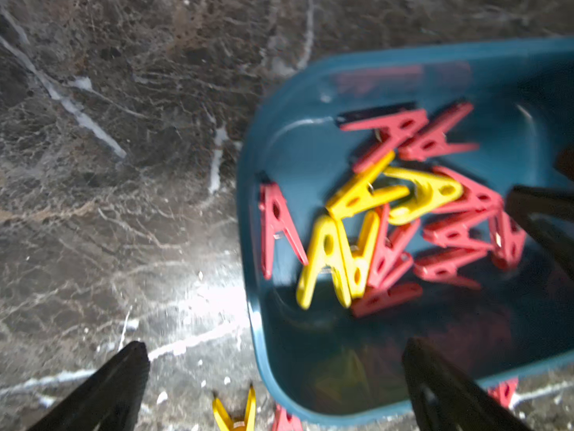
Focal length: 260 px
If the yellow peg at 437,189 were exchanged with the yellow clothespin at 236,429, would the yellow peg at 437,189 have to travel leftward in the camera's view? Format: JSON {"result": "yes"}
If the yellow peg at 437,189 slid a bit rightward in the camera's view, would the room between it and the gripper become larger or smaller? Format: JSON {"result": "larger"}
